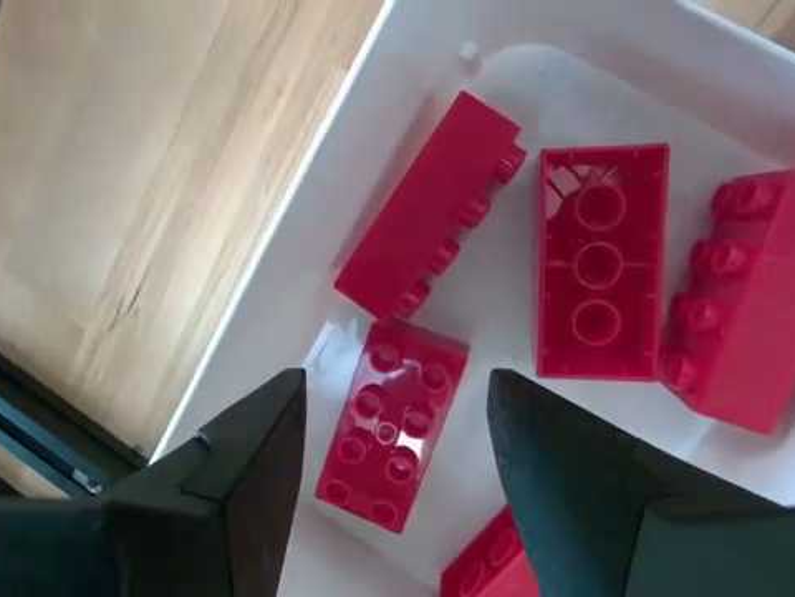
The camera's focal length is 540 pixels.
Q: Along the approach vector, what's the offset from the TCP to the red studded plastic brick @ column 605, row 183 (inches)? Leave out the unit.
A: 1.9
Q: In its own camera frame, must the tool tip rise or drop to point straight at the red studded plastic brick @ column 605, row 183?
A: up
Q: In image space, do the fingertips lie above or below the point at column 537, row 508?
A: above
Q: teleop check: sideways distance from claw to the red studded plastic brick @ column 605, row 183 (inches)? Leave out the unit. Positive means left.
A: -2.2
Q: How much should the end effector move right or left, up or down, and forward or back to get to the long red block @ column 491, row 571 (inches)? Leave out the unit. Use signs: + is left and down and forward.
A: (-1.2, 3.1, 1.2)
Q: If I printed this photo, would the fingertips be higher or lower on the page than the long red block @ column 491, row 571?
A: higher
